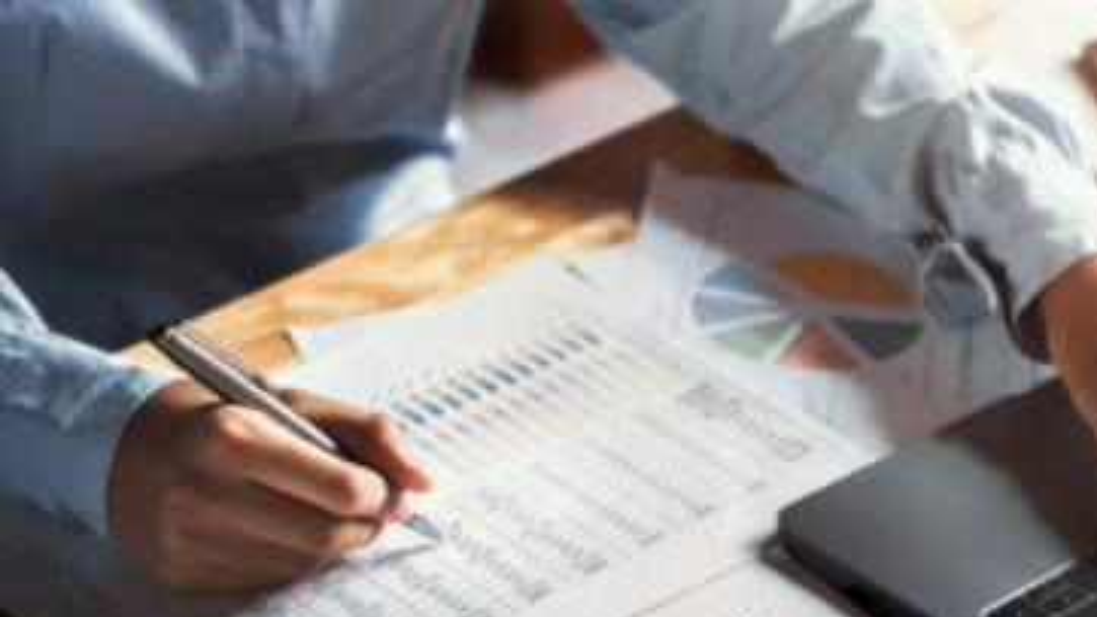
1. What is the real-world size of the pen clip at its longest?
4.1 centimeters.
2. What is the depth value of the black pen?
102.8 centimeters.
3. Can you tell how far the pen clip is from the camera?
103.8 centimeters.
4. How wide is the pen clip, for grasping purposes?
0.4 centimeters.
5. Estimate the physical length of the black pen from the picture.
12.4 centimeters.
